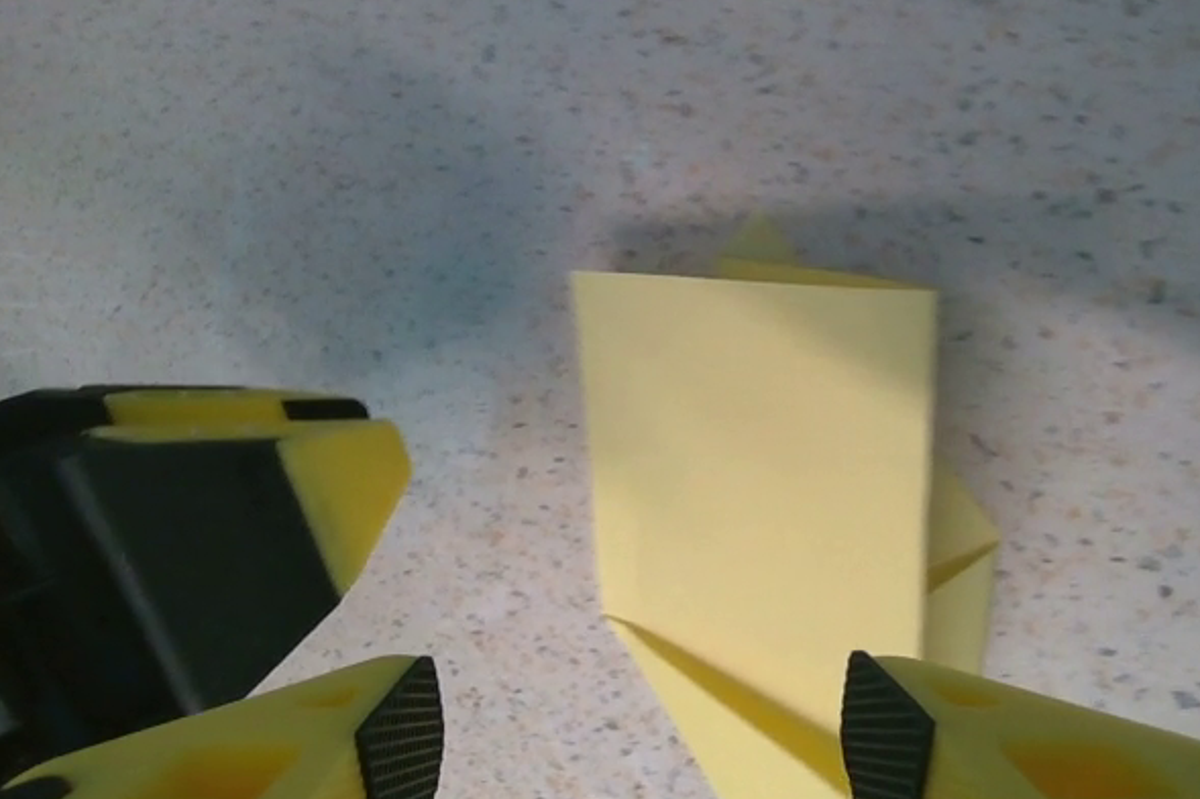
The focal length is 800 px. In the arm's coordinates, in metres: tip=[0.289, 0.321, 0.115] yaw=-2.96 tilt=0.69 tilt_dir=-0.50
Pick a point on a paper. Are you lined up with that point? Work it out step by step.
Paper: at (760, 404)
Going straight down, the gripper lands at: (858, 551)
Gap right in the image ≈ -0.021 m
Gap up in the image ≈ 0.030 m
Image right, in the arm's axes = (cos(yaw), sin(yaw)) = (cos(-2.96), sin(-2.96)) = (-0.984, -0.181)
Image up, in the arm's axes = (-sin(yaw), cos(yaw)) = (0.181, -0.984)
Move = gap right * image right + gap up * image up = -0.021 * (-0.984, -0.181) + 0.030 * (0.181, -0.984) = (0.026, -0.026) m
New position = tip + move = (0.289, 0.321) + (0.026, -0.026) = (0.315, 0.295) m
Distance to move = sqrt(0.026^2 + (-0.026)^2) = 0.037 m
Lined up (within 0.02 m)? 0.037 >= 0.02, so no
